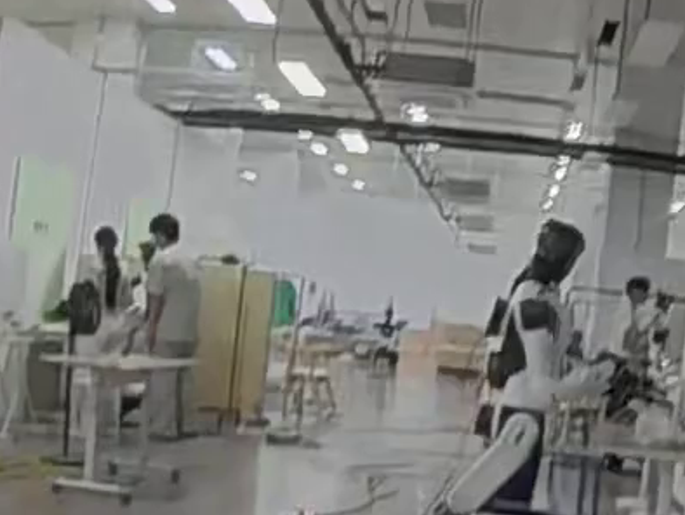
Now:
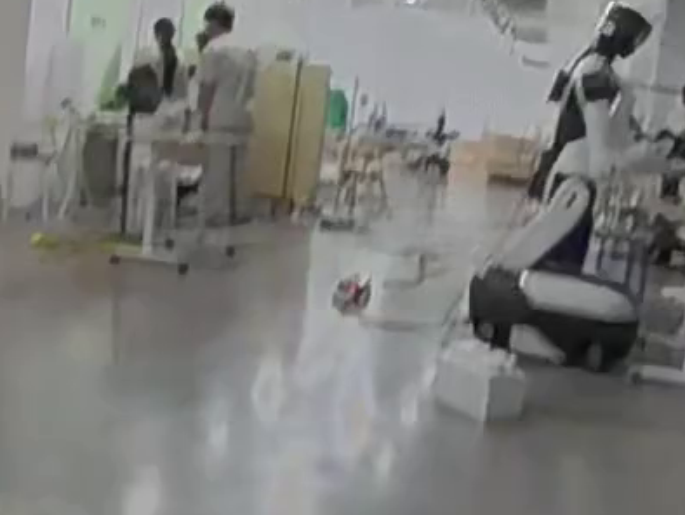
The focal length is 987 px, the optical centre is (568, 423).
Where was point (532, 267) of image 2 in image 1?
[482, 508]
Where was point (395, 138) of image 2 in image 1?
[343, 335]
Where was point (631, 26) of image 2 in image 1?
[569, 243]
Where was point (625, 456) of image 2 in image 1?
out of view
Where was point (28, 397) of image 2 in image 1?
out of view
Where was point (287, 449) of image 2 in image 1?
out of view
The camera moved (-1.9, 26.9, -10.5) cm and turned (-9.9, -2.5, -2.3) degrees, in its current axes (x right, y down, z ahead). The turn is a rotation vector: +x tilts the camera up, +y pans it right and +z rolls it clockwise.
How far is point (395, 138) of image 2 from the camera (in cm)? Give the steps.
Match in image 1: (343, 335)
Lens distortion: too large to triangulate
Estimated depth ≈ 677.7 cm
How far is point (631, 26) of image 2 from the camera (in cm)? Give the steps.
Match in image 1: (569, 243)
Lens distortion: too large to triangulate
Estimated depth ≈ 406.8 cm
